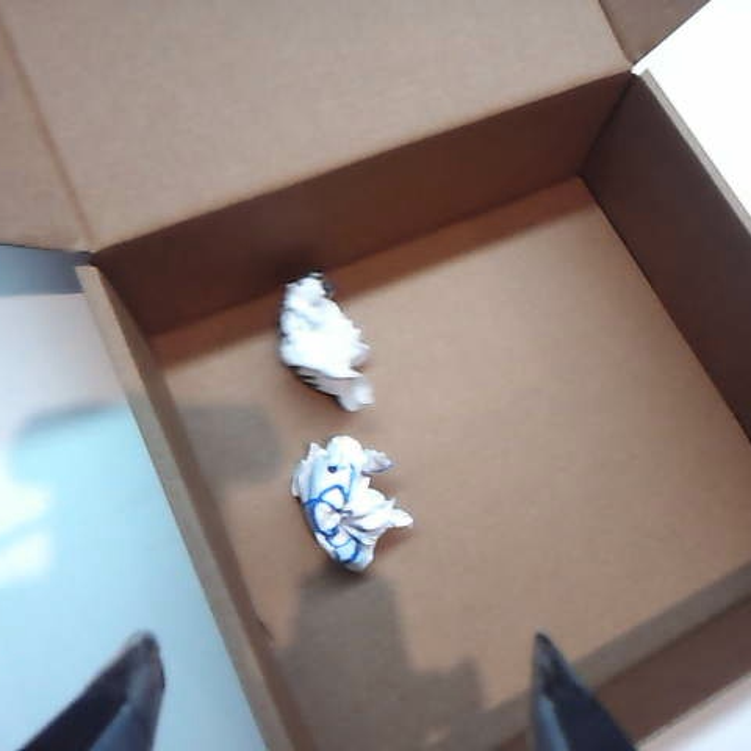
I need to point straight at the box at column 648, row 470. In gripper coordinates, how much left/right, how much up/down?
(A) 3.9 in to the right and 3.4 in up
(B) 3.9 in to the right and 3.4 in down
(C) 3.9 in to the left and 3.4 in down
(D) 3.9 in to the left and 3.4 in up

B

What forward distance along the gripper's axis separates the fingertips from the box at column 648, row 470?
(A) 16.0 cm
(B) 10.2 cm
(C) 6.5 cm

A

